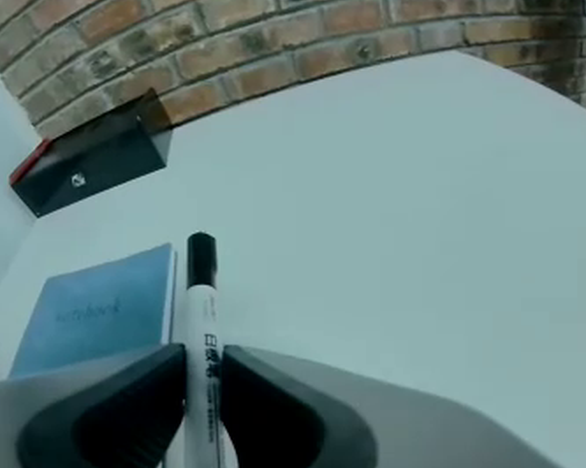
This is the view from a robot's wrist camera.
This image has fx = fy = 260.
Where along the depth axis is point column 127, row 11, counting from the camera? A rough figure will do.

around 26 cm

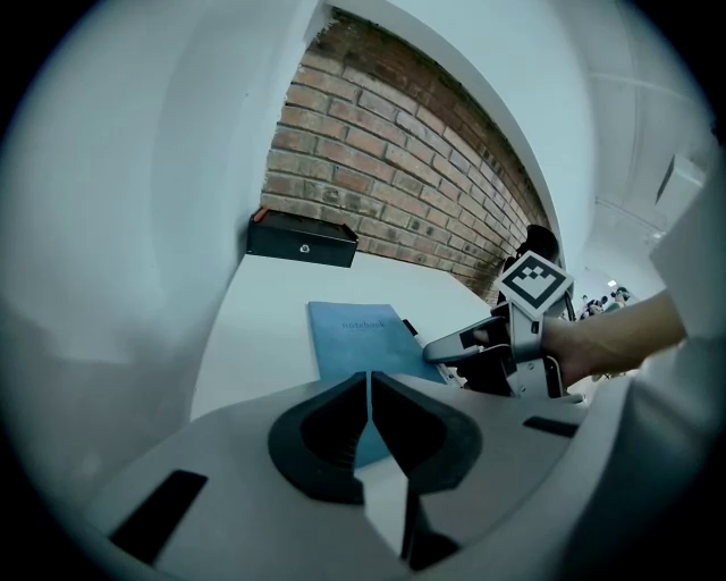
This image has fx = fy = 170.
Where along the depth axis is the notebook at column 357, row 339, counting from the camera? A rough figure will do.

around 22 cm

